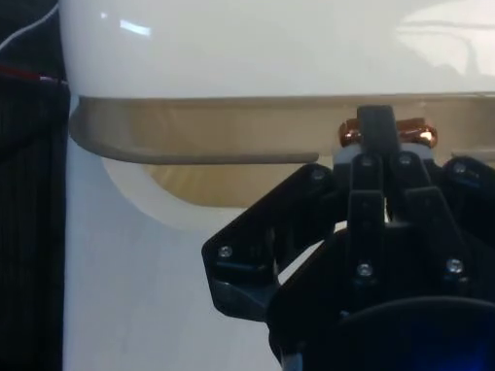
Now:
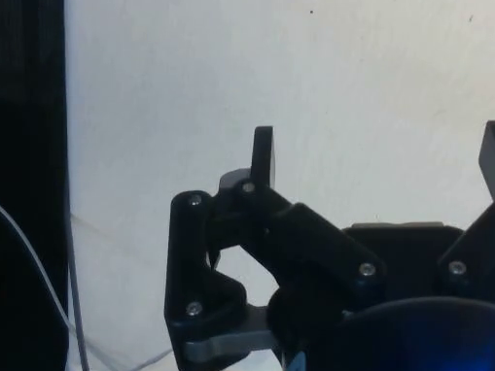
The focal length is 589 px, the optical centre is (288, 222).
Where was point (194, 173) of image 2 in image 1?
out of view
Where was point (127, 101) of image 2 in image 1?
[110, 365]
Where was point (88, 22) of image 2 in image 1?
[81, 310]
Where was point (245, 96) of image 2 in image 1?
[203, 353]
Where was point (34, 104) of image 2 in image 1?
[39, 363]
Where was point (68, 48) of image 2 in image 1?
[66, 329]
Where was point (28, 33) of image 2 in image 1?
[39, 301]
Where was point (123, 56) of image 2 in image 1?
[107, 332]
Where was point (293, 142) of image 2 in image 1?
out of view
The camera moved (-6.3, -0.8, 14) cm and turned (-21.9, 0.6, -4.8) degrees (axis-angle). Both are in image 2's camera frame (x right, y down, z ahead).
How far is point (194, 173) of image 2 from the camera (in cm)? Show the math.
In image 1: out of view, so can't triangulate
Estimated depth ≈ 55.8 cm
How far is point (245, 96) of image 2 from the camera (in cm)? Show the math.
In image 1: (203, 353)
Lens distortion: small
Without the rotation = (203, 353) rotated by (21.9, -0.6, 4.8) degrees = (196, 117)
Disparity in x = 196 − 245 = -49 px
Pixels from centre = 196 − 288 = -92 px
Depth = (focal length × move right − pixels from centre × move ahead) / disparity = (589 × (-6.3) − (-92) × 14) / (-49) = (-3710.7 − (-1288)) / (-49) = -2422.7 / (-49) = 49.4 cm
